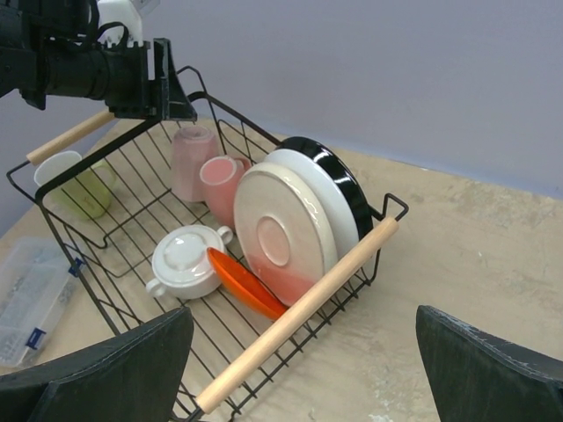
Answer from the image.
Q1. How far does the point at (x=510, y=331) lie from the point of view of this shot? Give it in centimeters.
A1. 48.2 cm

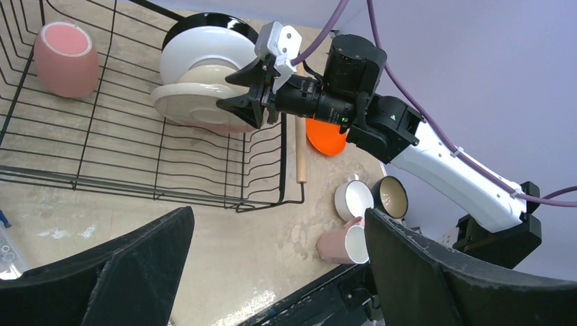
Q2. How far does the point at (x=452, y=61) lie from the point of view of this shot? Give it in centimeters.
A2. 77.6 cm

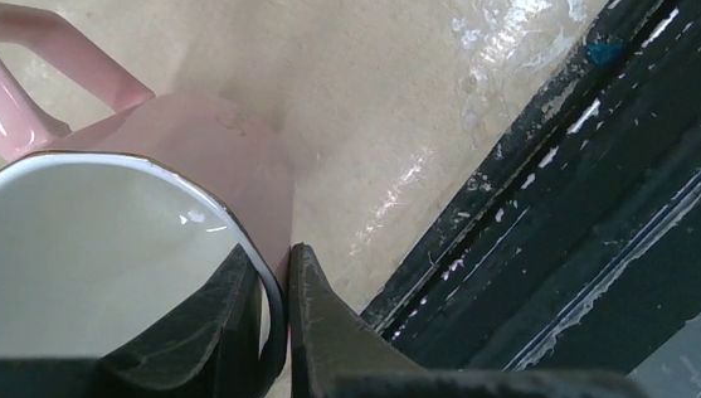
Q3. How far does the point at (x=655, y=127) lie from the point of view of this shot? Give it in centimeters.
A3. 24.7 cm

